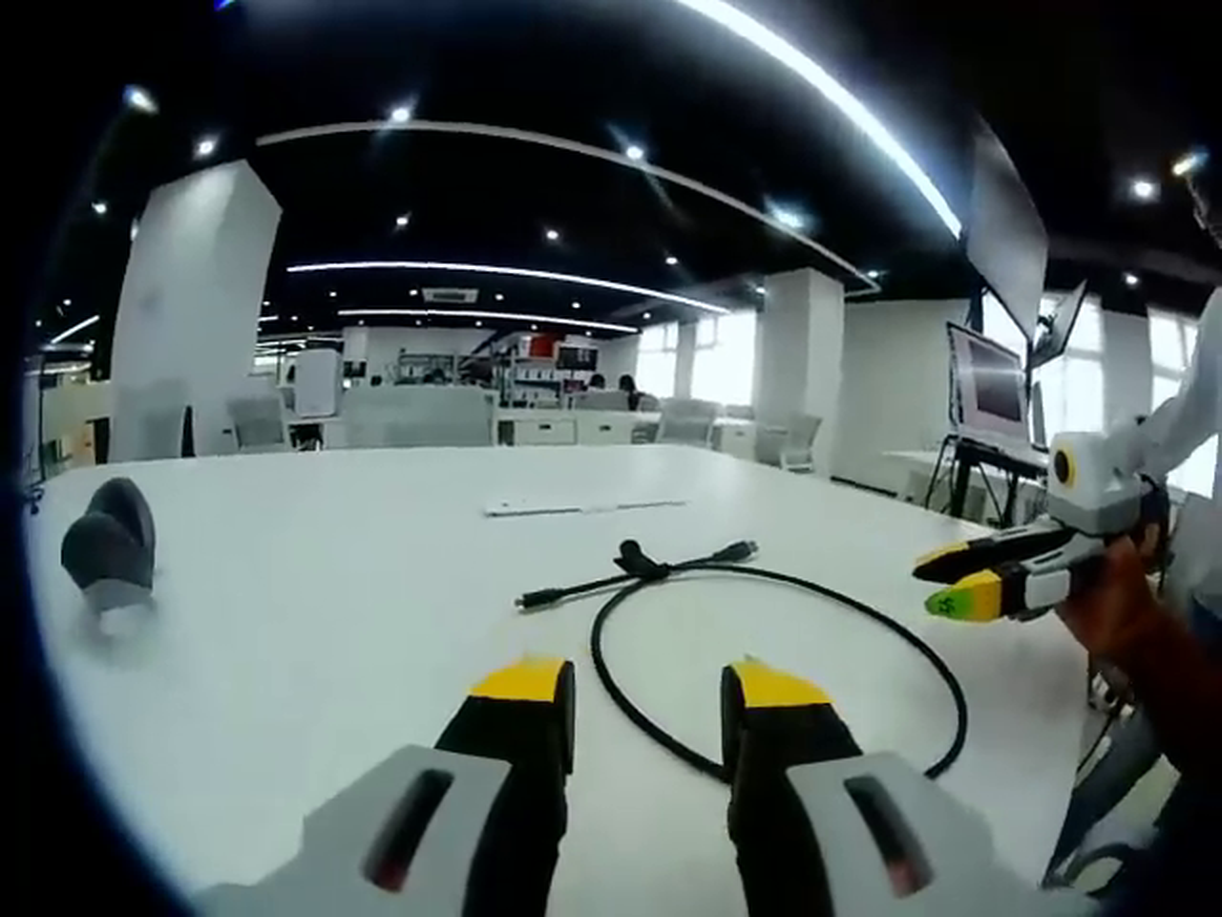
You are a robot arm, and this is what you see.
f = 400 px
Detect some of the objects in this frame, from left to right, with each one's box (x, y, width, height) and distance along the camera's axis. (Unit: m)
gray office chair: [342, 386, 153, 63]; 1.031 m
white cabinet: [514, 418, 63, 27]; 2.474 m
gray office chair: [573, 390, 57, 21]; 4.469 m
white cabinet: [577, 411, 63, 34]; 2.626 m
gray office chair: [655, 399, 65, 50]; 2.871 m
white cabinet: [714, 424, 42, 36]; 3.246 m
gray office chair: [779, 413, 42, 61]; 3.553 m

